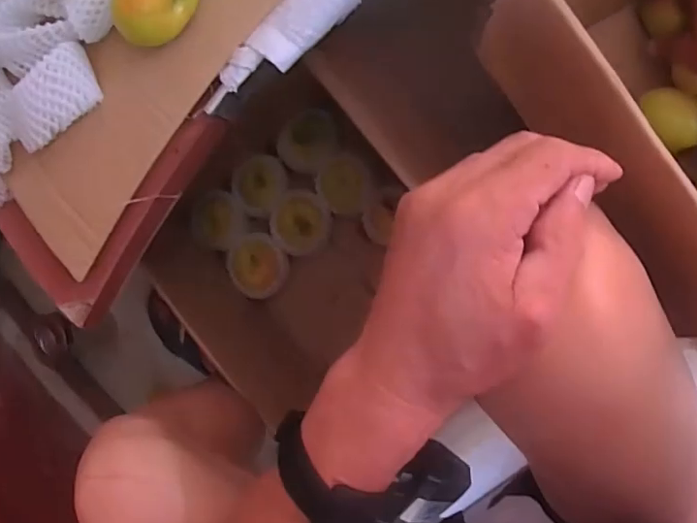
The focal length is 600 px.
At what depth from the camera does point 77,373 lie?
0.794m

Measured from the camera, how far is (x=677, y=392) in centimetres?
26.9

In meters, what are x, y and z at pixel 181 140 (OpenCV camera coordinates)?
(-0.126, -0.085, 0.416)

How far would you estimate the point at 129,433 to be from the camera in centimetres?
36.9

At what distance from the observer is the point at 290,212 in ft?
2.524

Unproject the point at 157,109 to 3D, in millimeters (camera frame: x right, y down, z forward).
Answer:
(-146, -108, 411)

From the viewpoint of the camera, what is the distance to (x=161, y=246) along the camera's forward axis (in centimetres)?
79.7

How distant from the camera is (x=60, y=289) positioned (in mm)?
440

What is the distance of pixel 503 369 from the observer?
23.5 cm

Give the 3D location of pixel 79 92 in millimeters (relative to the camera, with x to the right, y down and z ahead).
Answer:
(-207, -119, 395)

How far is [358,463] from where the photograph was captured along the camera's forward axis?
25.9 centimetres

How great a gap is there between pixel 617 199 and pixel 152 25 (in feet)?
1.045

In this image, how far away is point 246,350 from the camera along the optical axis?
78.7 cm
